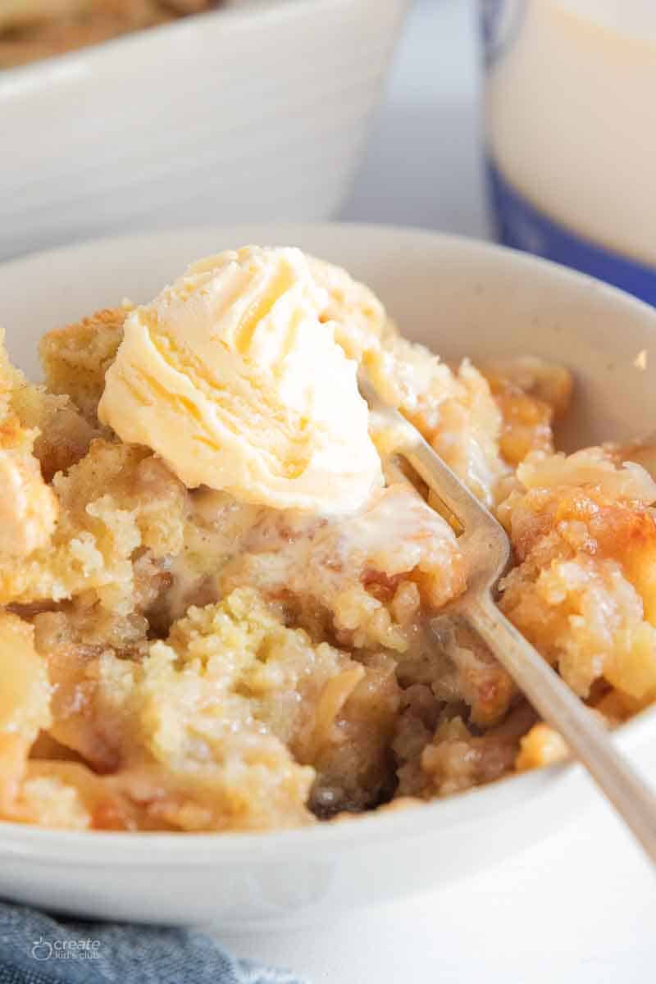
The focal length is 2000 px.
Width-wise, the scoop of vanilla ice cream at 246,385 comes in at 0.052m.
Measured from the camera, the scoop of vanilla ice cream at 246,385 is 0.355m away.
